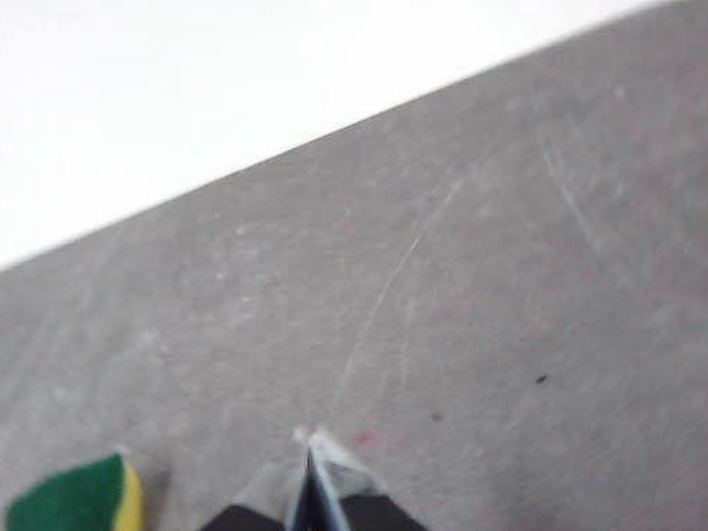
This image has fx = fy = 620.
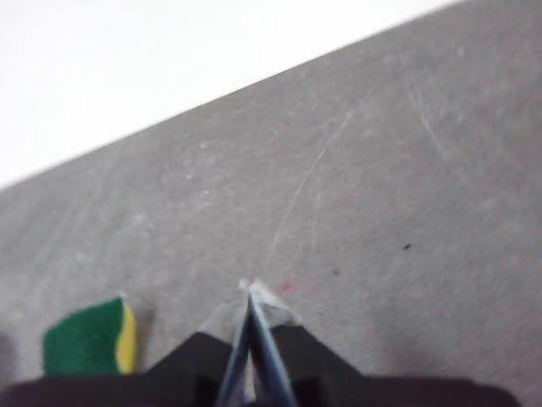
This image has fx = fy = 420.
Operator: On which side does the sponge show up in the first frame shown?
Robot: Left.
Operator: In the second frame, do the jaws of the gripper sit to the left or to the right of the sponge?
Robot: Right.
